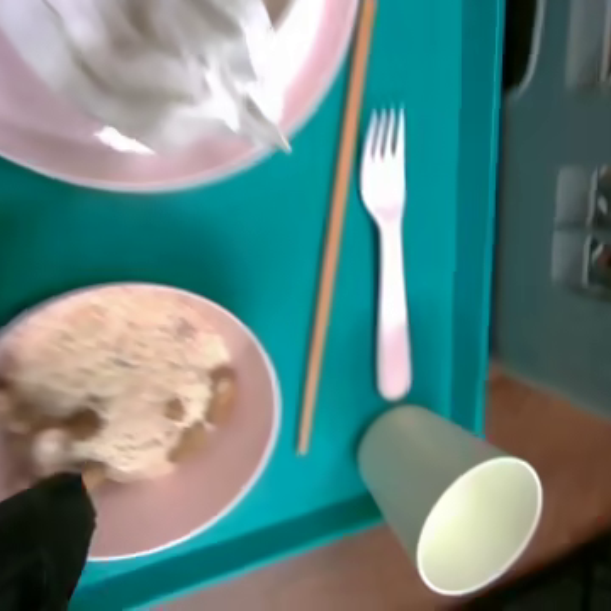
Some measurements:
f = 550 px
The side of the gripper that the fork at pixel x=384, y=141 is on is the right.
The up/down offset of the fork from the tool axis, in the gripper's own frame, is 2.6 centimetres up.
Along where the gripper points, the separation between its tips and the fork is 21.1 centimetres.
